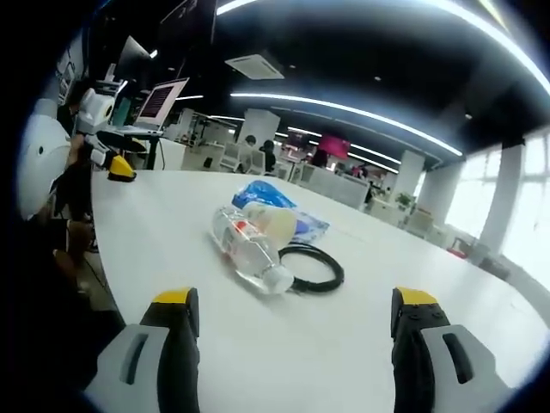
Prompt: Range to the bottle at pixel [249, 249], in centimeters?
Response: around 24 cm

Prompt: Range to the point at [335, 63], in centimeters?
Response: around 232 cm

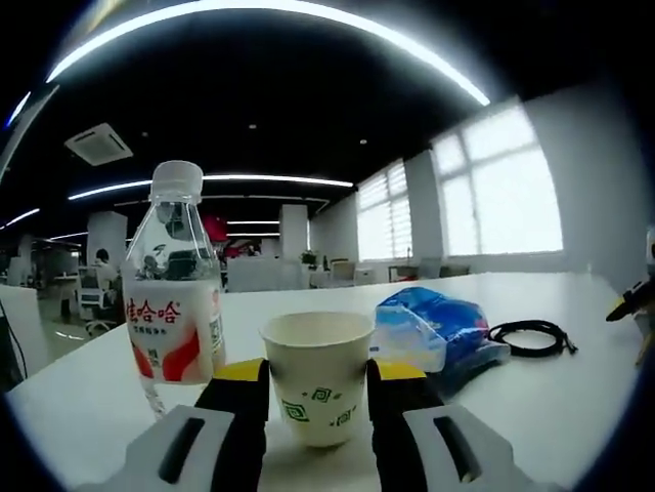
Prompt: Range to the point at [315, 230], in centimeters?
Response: around 683 cm

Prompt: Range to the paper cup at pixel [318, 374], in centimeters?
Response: around 10 cm

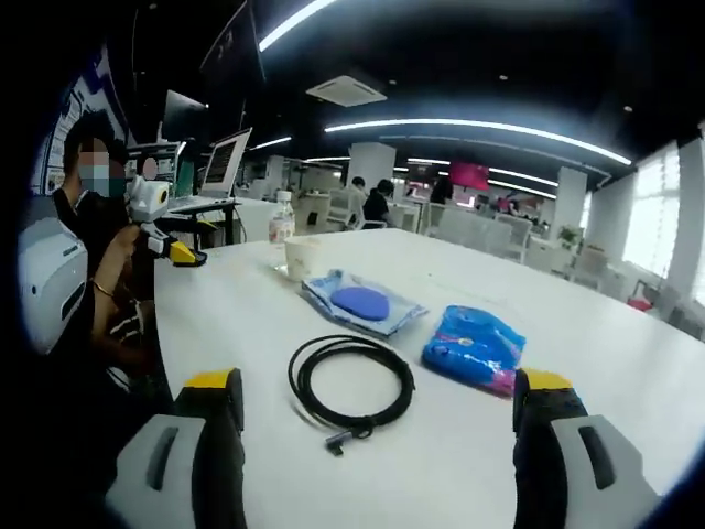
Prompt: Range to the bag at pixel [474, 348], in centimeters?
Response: around 26 cm

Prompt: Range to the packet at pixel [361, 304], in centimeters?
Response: around 39 cm

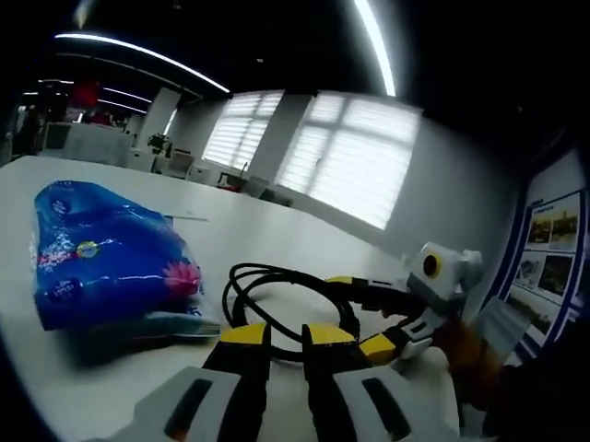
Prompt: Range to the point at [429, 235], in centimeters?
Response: around 176 cm

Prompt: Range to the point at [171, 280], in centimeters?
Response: around 12 cm

